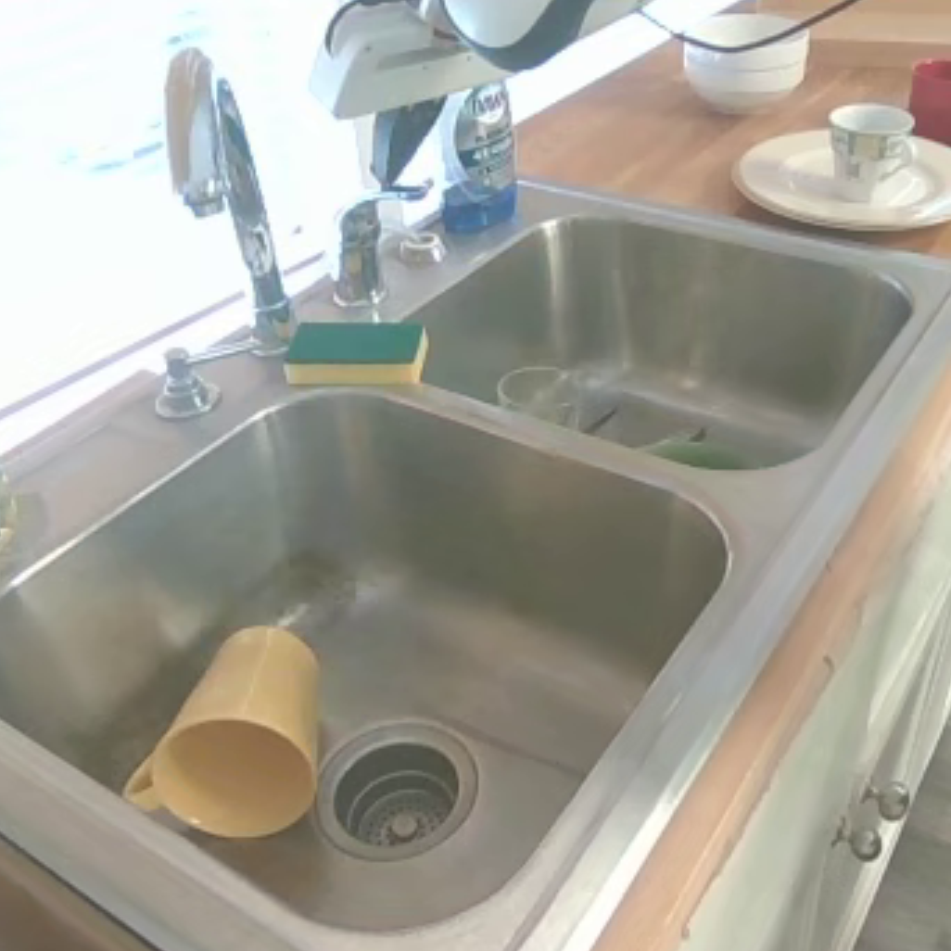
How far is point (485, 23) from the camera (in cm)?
63.5
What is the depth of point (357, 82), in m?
0.769
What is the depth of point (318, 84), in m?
0.770
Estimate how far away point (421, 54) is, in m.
0.797
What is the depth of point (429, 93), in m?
0.835
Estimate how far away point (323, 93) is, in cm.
76.9
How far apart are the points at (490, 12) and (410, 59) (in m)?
0.180
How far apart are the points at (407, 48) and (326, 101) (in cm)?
6.9
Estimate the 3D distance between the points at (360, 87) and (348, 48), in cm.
3.6
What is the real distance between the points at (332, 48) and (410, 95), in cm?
8.4
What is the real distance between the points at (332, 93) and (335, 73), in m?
0.014
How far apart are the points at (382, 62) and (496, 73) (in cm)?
12.6
